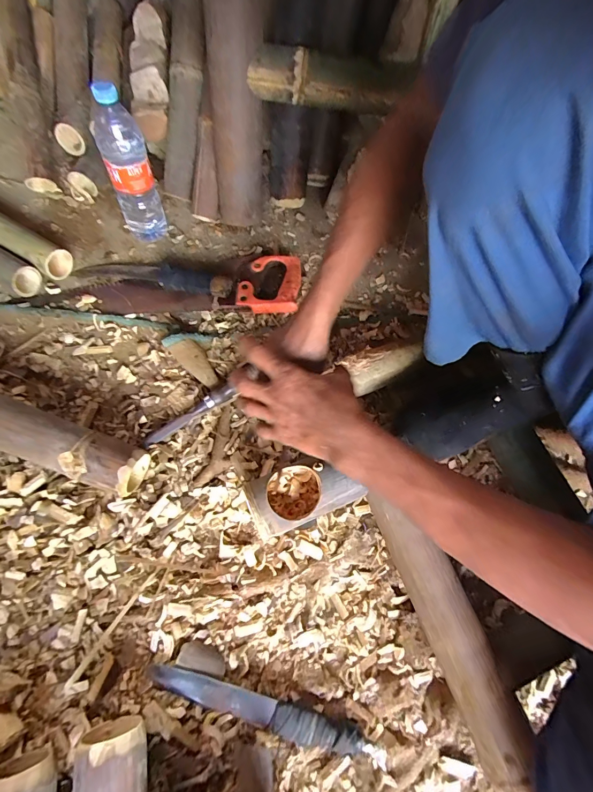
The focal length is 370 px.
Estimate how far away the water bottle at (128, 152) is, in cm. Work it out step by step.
Edge pixels: (97, 81), (157, 241)
Real span ~ 28.6 cm
Apparent span = sqrt((157 - 97)**2 + (241 - 81)**2) = 171 px
Distance from the camera = focal length * real span / apparent span = 370 * 28.6 / 171 = 61.9 cm
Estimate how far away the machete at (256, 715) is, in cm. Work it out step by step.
Edge pixels: (148, 675), (386, 754)
Real span ~ 29.0 cm
Apparent span = sqrt((386 - 148)**2 + (754 - 675)**2) = 251 px
Distance from the camera = focal length * real span / apparent span = 370 * 29.0 / 251 = 42.7 cm
